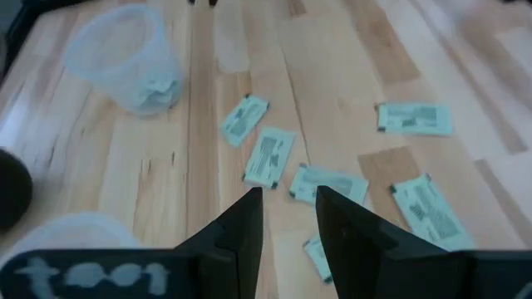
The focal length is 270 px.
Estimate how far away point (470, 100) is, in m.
0.252
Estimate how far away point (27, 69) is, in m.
0.434
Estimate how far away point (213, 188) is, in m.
0.259
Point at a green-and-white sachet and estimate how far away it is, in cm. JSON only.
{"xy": [268, 159], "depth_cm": 26.2}
